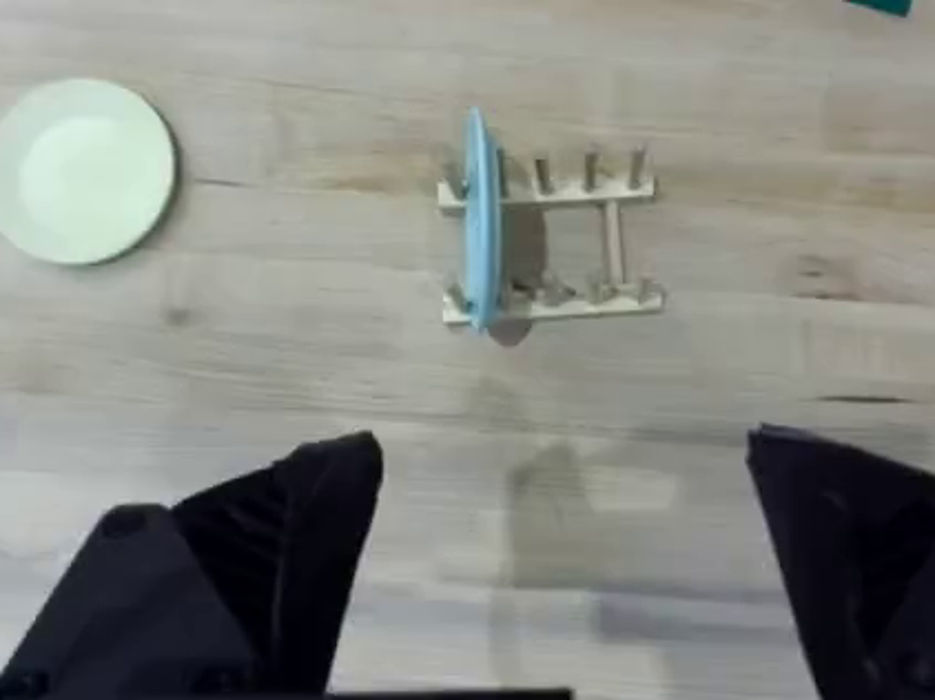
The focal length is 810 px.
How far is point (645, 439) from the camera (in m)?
0.47
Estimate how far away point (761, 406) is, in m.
0.47
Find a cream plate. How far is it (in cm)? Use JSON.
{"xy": [78, 153], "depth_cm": 49.0}
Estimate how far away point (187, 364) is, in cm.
47.7
